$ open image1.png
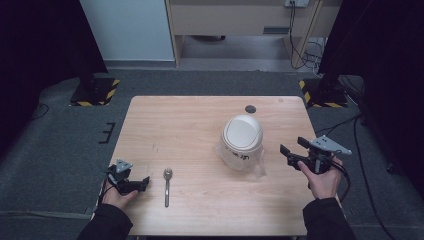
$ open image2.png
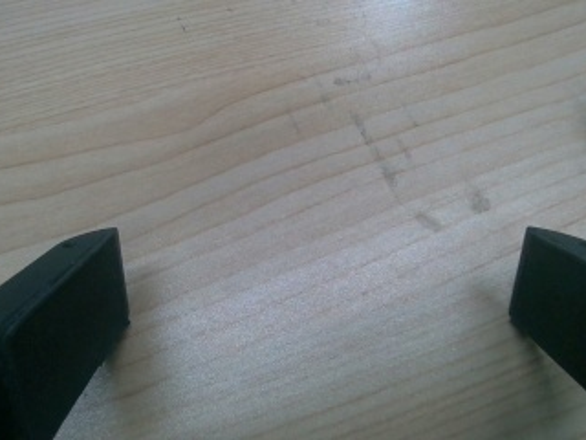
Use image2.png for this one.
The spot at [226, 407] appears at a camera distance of 0.091 metres.
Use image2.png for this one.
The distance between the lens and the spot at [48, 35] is 0.139 metres.
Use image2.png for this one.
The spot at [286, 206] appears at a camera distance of 0.113 metres.
